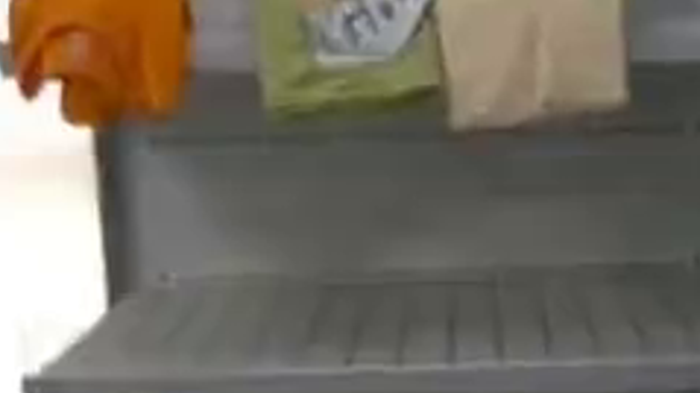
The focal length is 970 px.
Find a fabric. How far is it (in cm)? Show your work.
Position in the image: (531, 42)
Edge pixels: (444, 54), (622, 36)
Size in the image = sqrt((622 - 444)**2 + (54 - 36)**2) = 179 px
Physical size ~ 18.6 cm
Depth = focal length * physical size / size in the image = 970 * 18.6 / 179 = 100.8 cm
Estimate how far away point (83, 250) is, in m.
1.653
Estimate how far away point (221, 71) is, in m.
1.035
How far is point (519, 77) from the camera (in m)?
1.012
